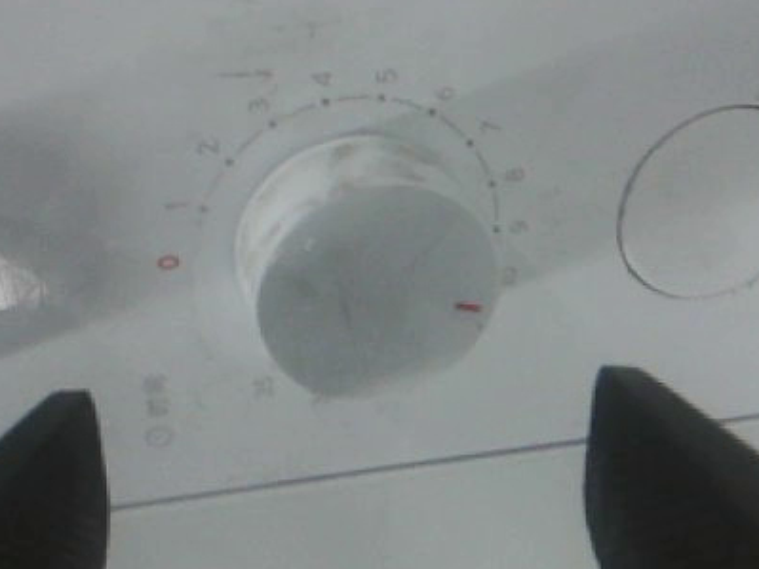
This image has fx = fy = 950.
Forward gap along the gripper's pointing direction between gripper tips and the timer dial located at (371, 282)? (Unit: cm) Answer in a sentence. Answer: The forward distance from the fingertips along the gripper's axis to the timer dial located at (371, 282) is 2.1 cm.
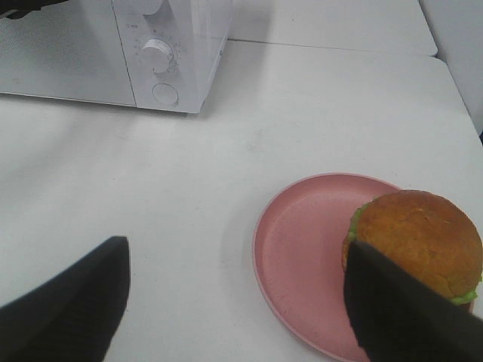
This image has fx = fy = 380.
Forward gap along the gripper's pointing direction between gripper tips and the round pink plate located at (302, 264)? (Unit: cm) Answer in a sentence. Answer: The forward distance from the fingertips along the gripper's axis to the round pink plate located at (302, 264) is 21.7 cm.
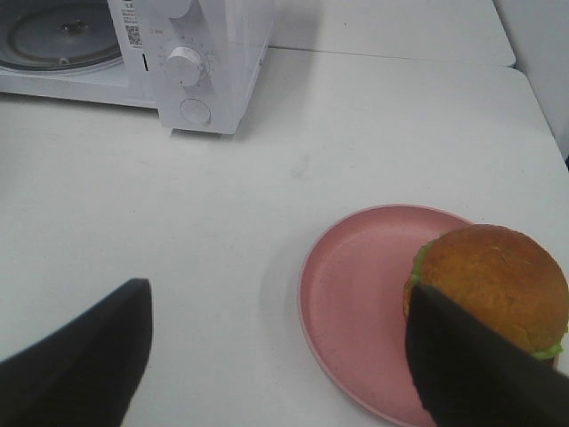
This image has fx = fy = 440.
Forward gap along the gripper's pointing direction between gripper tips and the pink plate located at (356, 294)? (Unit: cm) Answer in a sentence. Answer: The forward distance from the fingertips along the gripper's axis to the pink plate located at (356, 294) is 23.1 cm.
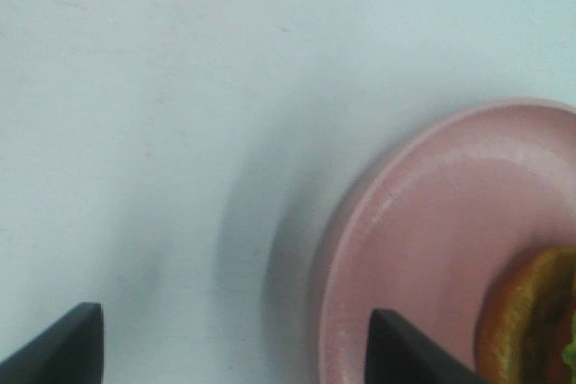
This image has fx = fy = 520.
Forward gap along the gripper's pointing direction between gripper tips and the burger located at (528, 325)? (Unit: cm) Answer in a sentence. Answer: The forward distance from the fingertips along the gripper's axis to the burger located at (528, 325) is 9.0 cm.
